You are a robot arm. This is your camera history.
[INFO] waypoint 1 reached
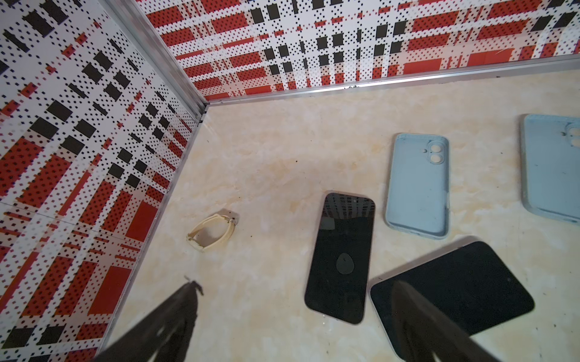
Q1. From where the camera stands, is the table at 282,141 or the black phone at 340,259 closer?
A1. The black phone

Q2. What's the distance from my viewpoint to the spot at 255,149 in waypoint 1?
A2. ~15.6 inches

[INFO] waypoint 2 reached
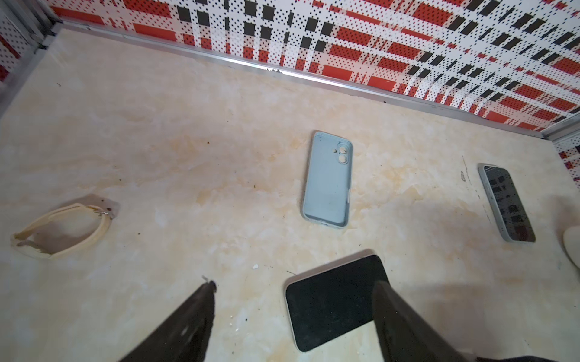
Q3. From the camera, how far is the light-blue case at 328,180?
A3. ~13.1 inches

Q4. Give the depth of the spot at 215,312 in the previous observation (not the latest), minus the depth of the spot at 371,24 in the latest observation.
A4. -4.0 inches

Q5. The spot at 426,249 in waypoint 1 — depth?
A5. ~10.0 inches

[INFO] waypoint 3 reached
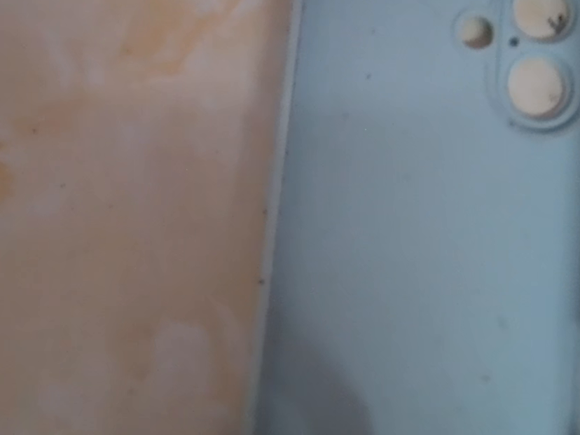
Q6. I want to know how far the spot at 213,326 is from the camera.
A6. ~4.0 inches

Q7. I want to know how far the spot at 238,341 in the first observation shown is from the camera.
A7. ~9.9 inches

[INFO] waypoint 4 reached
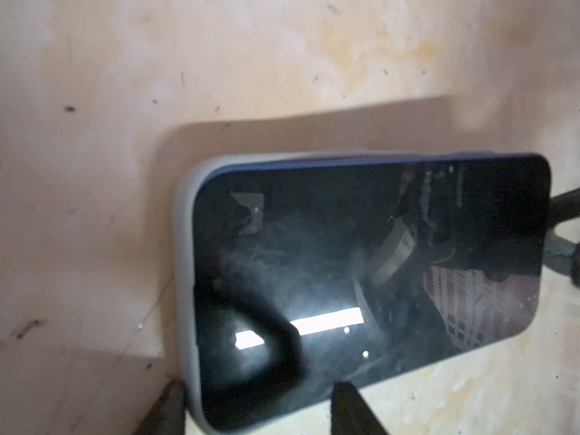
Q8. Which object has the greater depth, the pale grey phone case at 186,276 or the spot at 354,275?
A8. The spot at 354,275

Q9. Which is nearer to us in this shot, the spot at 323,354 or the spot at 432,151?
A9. The spot at 323,354

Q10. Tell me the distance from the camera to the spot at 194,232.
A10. ~3.2 inches

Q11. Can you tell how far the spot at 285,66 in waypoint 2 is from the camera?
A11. ~17.4 inches

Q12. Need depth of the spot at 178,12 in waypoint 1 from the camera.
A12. ~14.7 inches

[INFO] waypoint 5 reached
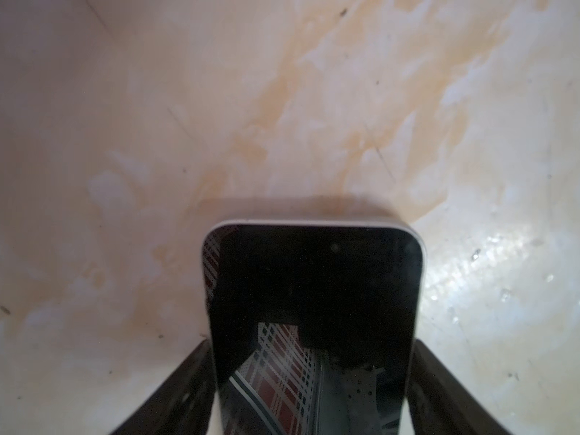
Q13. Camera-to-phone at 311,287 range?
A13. ~3.2 inches

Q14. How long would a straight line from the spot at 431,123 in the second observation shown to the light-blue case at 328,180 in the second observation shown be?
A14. ~12.1 inches

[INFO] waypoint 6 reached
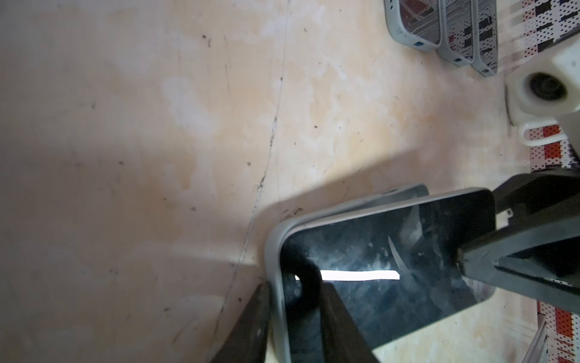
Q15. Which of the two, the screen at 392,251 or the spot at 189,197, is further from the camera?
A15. The screen at 392,251

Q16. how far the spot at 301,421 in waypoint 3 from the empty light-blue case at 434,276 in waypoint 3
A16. ~1.6 inches

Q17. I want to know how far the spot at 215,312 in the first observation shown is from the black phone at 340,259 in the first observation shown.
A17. ~7.1 inches

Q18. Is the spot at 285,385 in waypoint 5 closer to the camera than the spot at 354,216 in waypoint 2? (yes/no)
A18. Yes

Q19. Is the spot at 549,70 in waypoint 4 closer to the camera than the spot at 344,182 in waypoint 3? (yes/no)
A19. No

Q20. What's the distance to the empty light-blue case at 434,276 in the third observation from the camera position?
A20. ~4.2 inches

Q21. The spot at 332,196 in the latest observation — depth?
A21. ~4.9 inches

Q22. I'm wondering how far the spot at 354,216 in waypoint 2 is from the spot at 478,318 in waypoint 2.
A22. ~9.3 inches

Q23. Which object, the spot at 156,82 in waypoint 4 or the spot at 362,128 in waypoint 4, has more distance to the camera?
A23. The spot at 362,128 in waypoint 4

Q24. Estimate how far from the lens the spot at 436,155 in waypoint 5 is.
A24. ~2.9 inches

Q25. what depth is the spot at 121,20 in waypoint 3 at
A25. ~4.2 inches

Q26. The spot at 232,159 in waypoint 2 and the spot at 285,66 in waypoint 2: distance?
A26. ~10.0 inches

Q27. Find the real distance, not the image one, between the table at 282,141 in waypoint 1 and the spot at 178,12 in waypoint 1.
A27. ~11.4 inches

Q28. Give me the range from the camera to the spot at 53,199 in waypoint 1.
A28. ~11.2 inches

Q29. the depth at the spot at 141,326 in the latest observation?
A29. ~2.9 inches

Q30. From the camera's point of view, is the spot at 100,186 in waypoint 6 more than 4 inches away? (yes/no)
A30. No

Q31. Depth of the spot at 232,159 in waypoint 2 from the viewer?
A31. ~12.0 inches

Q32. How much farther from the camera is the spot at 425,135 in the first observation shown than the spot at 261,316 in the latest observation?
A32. 9.6 inches

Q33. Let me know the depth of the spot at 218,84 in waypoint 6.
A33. ~3.6 inches

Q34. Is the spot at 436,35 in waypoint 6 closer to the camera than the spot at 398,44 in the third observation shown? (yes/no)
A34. No

